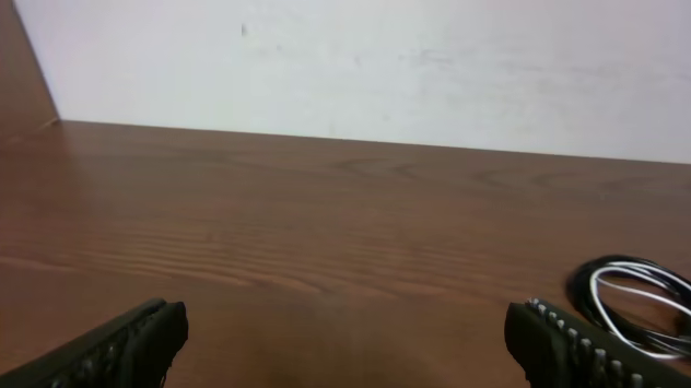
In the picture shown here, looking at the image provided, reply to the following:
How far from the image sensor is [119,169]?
49.3 centimetres

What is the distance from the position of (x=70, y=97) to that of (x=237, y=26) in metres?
0.334

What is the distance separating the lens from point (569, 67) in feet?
1.763

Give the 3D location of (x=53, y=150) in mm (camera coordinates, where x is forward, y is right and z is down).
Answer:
(534, -441, -66)

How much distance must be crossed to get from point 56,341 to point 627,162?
2.604 ft

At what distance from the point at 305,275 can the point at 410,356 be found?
0.121 meters

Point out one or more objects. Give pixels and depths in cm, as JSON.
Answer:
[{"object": "white wall", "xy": [378, 62], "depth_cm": 55.4}]

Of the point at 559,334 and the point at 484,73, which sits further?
the point at 484,73

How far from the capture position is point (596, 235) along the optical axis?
1.360 feet

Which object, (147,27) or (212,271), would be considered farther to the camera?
(147,27)

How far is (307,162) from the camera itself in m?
0.538

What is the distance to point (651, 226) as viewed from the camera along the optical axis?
0.436 metres

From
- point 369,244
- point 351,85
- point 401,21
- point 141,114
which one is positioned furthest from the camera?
point 141,114

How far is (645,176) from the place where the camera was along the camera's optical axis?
554mm

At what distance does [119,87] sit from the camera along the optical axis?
23.70 inches

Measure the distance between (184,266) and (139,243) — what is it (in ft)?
0.215

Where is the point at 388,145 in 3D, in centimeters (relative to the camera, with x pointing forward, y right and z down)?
(60.4, 7.3, -8.2)

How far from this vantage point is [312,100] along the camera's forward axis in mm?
590
